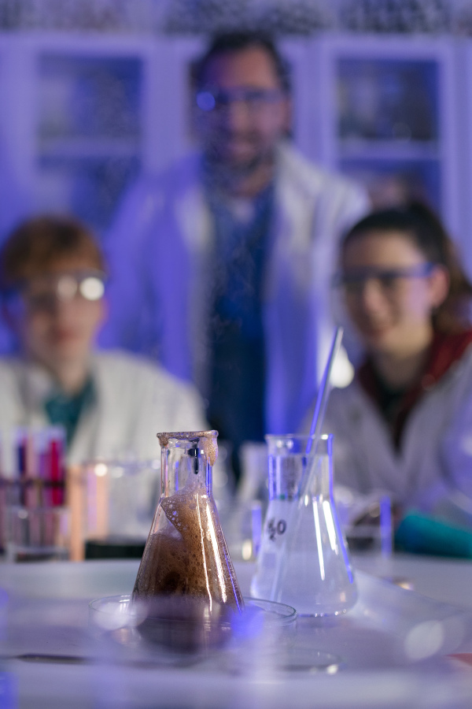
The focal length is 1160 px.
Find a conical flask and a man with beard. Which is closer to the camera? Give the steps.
Conical flask: at (188, 528), depth ≈ 98.6 cm
Man with beard: at (236, 249), depth ≈ 215.7 cm
Depths: 98.6 < 215.7
Closer to the camera: conical flask
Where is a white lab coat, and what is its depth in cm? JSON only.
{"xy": [184, 276], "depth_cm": 214.0}
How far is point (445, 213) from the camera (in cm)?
218.9
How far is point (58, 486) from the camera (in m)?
1.294
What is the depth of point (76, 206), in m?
2.146
